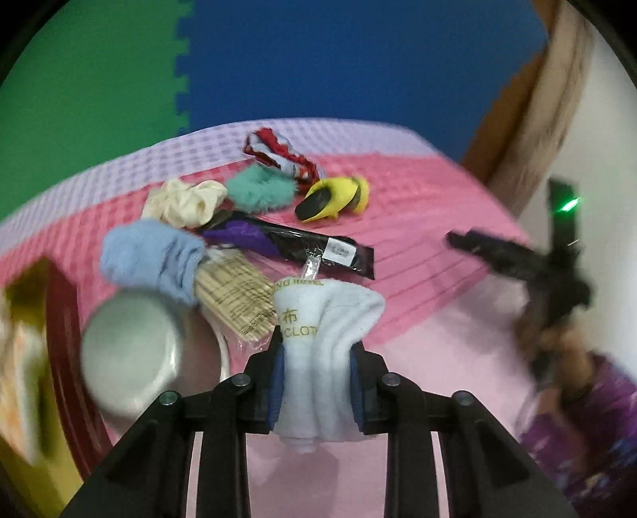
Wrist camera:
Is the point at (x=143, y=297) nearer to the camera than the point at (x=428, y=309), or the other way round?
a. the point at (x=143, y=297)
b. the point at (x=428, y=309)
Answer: a. the point at (x=143, y=297)
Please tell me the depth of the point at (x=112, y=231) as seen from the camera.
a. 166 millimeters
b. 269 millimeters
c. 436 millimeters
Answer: a. 166 millimeters
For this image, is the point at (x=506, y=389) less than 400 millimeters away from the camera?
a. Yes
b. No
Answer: a. Yes
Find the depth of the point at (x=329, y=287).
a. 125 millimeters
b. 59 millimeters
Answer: a. 125 millimeters
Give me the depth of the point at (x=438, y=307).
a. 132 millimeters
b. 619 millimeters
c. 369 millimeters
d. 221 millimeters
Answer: d. 221 millimeters
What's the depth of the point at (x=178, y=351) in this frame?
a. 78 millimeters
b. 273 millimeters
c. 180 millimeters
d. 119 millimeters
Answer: d. 119 millimeters
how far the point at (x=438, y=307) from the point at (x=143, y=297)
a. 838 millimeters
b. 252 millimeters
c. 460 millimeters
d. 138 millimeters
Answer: b. 252 millimeters
